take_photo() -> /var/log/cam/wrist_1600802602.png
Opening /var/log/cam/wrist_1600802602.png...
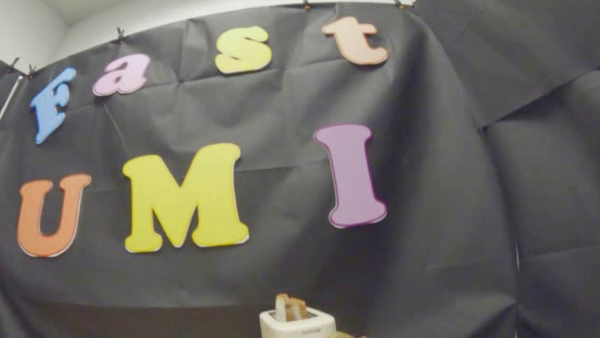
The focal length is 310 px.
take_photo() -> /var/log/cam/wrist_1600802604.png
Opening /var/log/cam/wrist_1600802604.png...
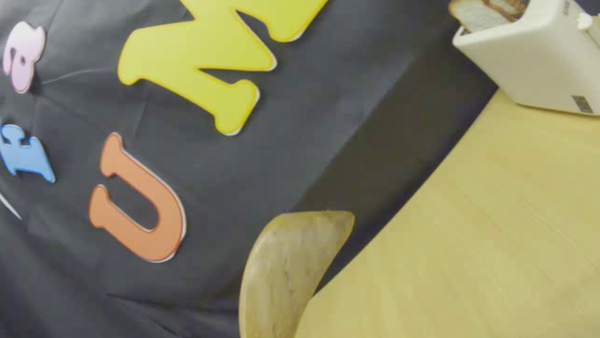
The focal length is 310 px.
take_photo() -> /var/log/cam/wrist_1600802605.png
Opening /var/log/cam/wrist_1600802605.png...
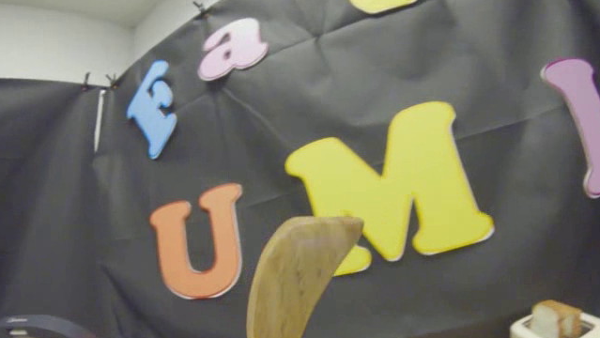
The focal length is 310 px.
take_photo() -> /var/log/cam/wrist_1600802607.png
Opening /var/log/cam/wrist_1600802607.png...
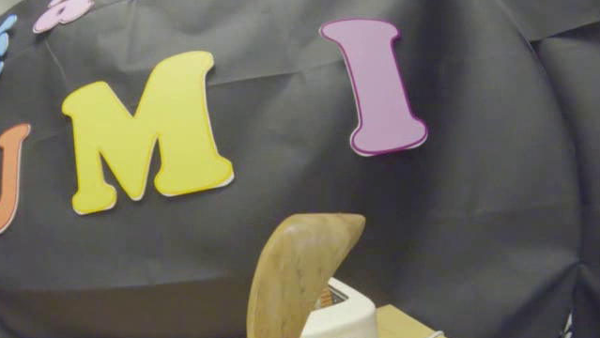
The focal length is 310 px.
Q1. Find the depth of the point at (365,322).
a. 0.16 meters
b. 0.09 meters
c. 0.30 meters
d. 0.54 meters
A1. c

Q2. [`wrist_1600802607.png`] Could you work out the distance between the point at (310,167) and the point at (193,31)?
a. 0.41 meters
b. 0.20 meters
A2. a

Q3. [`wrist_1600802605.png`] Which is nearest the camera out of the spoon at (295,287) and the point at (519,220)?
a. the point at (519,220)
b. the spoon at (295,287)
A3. b

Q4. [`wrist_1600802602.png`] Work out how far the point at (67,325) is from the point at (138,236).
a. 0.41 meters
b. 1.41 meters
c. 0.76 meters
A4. a

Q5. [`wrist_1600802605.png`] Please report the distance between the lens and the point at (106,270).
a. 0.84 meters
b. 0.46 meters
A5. a

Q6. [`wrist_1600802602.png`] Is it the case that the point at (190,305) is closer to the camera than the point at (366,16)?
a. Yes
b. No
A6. a

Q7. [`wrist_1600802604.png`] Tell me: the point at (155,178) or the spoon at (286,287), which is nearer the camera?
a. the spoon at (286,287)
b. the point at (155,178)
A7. a

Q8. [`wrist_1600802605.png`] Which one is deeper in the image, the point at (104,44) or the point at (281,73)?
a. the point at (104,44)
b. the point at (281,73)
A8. a

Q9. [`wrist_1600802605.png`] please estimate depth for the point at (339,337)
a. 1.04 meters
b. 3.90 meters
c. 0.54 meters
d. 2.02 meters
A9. c

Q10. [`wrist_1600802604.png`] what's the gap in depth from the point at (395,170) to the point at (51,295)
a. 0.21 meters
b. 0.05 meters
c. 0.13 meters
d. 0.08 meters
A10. c

